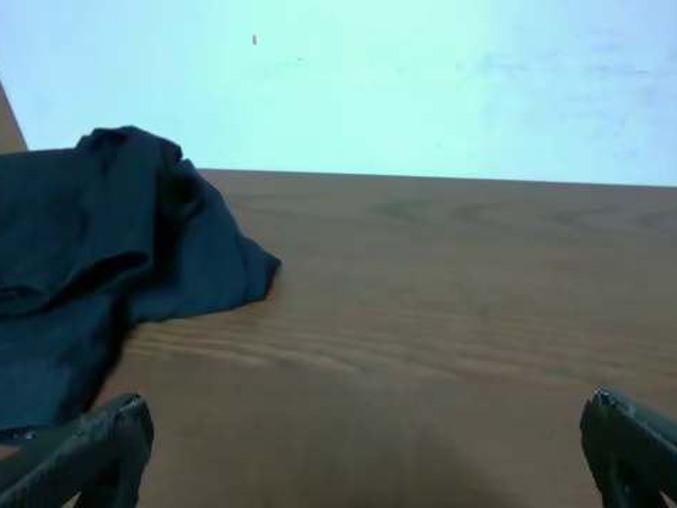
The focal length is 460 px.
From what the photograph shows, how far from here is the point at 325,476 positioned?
10.21 inches

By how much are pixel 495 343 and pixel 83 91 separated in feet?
1.98

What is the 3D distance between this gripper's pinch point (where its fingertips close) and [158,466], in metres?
0.22

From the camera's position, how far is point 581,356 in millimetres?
326

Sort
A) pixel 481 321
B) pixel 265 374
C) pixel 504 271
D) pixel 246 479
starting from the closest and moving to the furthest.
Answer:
pixel 246 479 < pixel 265 374 < pixel 481 321 < pixel 504 271

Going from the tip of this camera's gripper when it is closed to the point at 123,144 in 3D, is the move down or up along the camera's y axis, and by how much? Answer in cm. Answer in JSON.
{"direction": "up", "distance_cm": 13.0}

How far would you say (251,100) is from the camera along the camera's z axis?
59.3 cm

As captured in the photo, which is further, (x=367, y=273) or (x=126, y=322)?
(x=367, y=273)

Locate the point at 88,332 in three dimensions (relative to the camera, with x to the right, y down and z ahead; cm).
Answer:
(-16.6, 5.2, 31.5)

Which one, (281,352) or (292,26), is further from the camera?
(292,26)

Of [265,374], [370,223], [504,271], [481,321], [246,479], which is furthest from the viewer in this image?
[370,223]

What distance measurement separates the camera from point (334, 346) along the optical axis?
1.139 feet

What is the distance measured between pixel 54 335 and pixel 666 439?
13.22 inches

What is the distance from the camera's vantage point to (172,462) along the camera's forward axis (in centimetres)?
27.2

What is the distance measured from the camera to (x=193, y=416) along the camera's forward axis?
0.30 meters

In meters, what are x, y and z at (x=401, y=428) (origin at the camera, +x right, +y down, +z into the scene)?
(0.039, 0.109, 0.283)

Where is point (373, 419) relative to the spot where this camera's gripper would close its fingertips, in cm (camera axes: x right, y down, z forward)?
(1.7, 7.1, 19.5)

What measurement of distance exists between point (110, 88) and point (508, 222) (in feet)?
1.74

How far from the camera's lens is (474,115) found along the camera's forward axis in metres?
0.56

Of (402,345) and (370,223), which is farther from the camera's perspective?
(370,223)

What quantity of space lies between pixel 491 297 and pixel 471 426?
0.14 metres

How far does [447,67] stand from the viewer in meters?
0.53

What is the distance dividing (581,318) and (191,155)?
0.53 m

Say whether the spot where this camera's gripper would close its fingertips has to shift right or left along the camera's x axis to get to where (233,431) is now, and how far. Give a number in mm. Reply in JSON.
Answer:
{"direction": "left", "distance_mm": 70}

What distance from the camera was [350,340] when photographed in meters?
0.35

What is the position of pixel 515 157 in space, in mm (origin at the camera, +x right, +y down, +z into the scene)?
(229, -125, 578)

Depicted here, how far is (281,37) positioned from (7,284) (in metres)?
0.39
